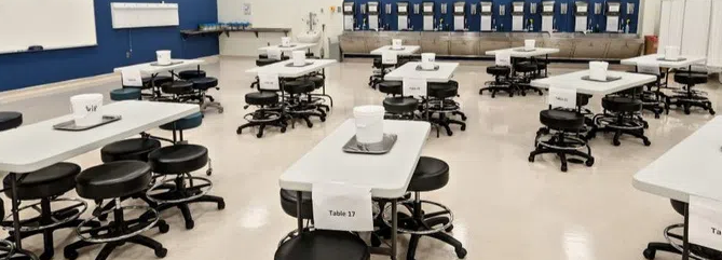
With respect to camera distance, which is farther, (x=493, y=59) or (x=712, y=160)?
(x=493, y=59)

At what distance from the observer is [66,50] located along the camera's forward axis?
8.81 m

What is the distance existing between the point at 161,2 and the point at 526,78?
8.07 m

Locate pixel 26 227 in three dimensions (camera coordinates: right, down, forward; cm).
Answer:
(-203, 57, 310)

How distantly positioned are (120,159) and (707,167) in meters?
3.39

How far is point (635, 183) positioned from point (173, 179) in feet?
11.0

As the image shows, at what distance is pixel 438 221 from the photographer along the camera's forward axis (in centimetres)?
324

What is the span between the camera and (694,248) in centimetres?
274

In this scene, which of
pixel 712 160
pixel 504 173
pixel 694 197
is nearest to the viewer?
pixel 694 197

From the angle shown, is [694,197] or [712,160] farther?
[712,160]

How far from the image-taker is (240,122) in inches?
242

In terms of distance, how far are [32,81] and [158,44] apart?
3105 mm

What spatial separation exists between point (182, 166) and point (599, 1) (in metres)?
10.7

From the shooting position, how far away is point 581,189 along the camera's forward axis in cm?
386

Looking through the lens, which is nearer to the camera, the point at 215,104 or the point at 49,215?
the point at 49,215

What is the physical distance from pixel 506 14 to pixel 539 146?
7.75m

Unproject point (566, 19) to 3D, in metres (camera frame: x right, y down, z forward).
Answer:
(4.86, -2.65, 11.32)

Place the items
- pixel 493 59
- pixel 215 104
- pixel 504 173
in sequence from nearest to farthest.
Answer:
pixel 504 173 < pixel 215 104 < pixel 493 59

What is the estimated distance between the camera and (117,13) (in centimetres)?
970

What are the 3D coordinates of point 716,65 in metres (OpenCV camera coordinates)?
(5.62, -1.05, 7.61)

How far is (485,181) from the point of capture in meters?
4.06

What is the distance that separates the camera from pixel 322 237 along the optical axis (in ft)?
6.77

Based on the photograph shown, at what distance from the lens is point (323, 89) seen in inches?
313
